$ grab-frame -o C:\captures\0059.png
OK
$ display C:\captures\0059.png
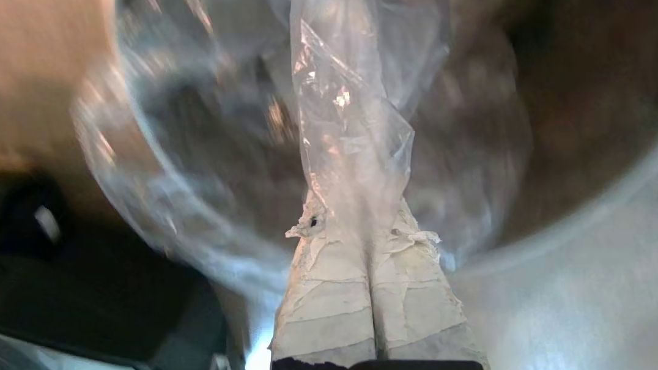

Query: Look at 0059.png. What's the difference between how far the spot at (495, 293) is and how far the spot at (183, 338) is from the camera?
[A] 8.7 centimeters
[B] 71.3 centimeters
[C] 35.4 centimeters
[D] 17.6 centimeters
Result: [D] 17.6 centimeters
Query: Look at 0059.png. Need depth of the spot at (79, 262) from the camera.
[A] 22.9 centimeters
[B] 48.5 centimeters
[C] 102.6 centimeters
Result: [B] 48.5 centimeters
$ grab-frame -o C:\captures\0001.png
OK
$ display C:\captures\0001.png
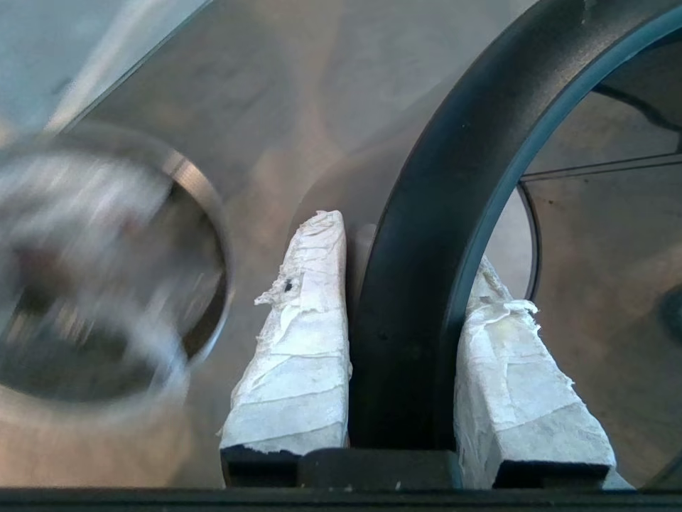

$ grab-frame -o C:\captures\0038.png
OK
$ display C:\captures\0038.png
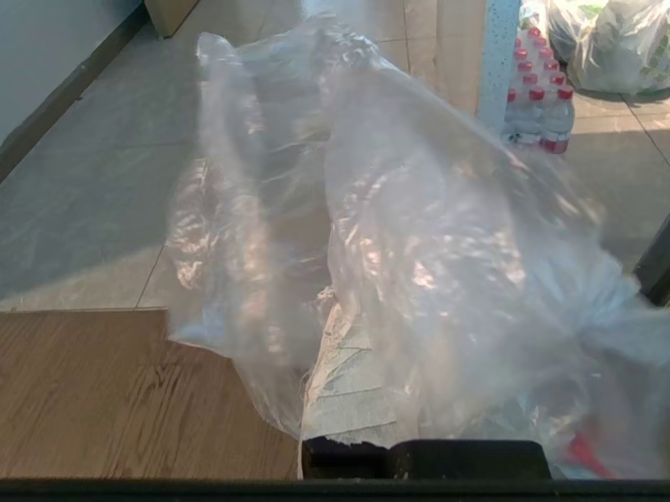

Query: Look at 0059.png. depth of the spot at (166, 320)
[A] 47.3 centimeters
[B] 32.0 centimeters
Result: [A] 47.3 centimeters
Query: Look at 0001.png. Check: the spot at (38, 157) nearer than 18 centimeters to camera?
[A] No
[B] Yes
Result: [A] No
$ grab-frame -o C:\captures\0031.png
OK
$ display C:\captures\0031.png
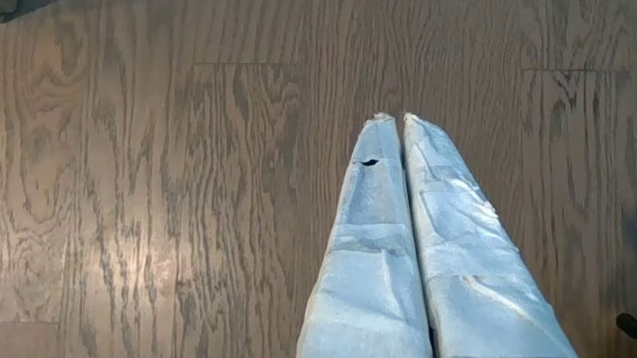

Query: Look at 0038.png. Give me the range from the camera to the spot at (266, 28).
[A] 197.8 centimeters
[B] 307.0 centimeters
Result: [A] 197.8 centimeters
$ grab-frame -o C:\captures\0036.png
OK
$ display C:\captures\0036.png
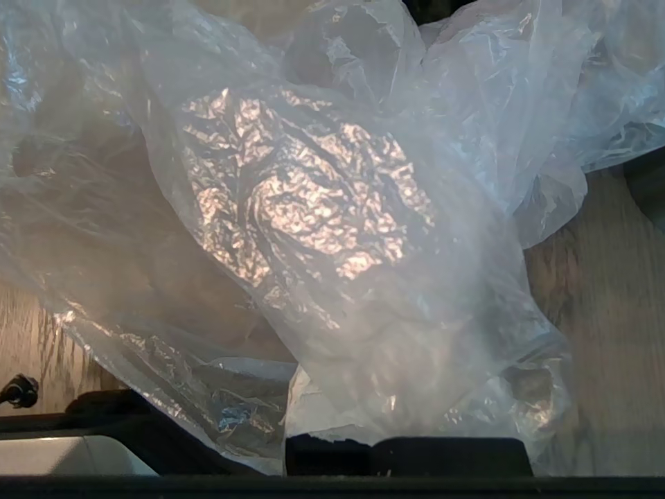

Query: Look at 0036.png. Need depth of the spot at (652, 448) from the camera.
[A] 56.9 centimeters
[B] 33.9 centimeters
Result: [A] 56.9 centimeters
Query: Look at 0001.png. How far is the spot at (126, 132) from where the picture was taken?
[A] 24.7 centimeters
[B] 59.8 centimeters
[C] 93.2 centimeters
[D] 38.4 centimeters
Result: [B] 59.8 centimeters
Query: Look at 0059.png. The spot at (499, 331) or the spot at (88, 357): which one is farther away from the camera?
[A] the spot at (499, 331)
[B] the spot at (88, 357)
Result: [A] the spot at (499, 331)
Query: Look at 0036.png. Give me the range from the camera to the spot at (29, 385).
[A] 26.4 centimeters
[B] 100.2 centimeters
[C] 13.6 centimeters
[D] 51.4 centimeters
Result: [D] 51.4 centimeters
